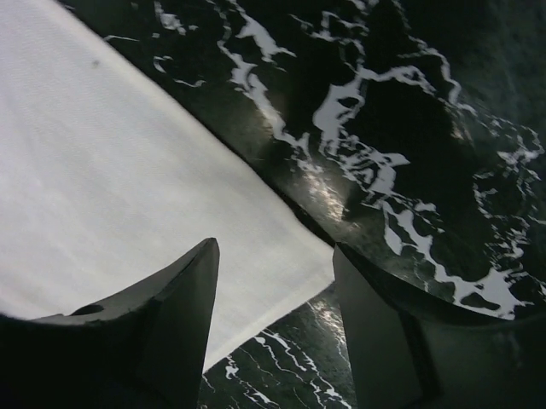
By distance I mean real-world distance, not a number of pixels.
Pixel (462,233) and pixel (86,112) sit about 18.8 centimetres from each other.
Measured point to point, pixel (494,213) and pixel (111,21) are 17.8 centimetres apart.
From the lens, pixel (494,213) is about 13.8 centimetres away.
